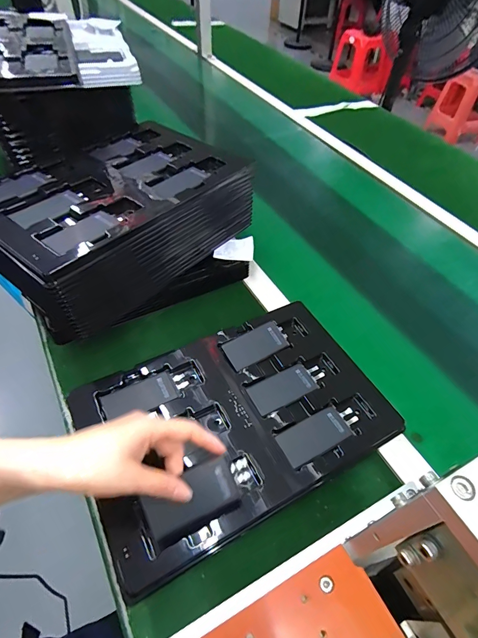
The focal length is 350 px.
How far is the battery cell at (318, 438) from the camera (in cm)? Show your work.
Edges: (284, 454), (343, 419)
True size ~ 8.0 cm
Apparent size = sqrt((343 - 284)**2 + (454 - 419)**2) = 69 px
Distance = focal length * true size / apparent size = 350 * 8.0 / 69 = 40.6 cm
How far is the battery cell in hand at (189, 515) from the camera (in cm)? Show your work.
Edges: (147, 526), (232, 476)
True size ~ 9.2 cm
Apparent size = sqrt((232 - 147)**2 + (526 - 476)**2) = 99 px
Distance = focal length * true size / apparent size = 350 * 9.2 / 99 = 32.5 cm
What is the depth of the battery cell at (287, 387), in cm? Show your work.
Edges: (253, 404), (311, 375)
True size ~ 8.2 cm
Apparent size = sqrt((311 - 253)**2 + (404 - 375)**2) = 65 px
Distance = focal length * true size / apparent size = 350 * 8.2 / 65 = 44.2 cm
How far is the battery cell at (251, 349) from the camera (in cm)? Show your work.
Edges: (227, 359), (281, 332)
True size ~ 8.2 cm
Apparent size = sqrt((281 - 227)**2 + (359 - 332)**2) = 60 px
Distance = focal length * true size / apparent size = 350 * 8.2 / 60 = 47.8 cm
